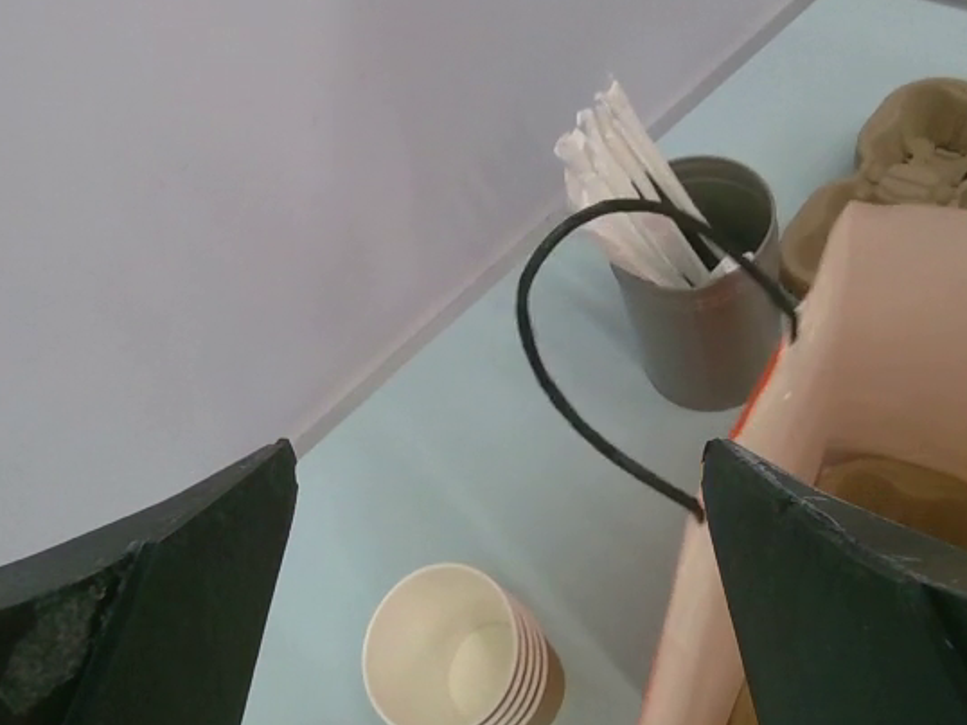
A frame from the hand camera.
Prompt: Tell the distance of the fingers tips to the cup at <464, 673>. Give it in meters. Leave out the unit.
Response: 0.338

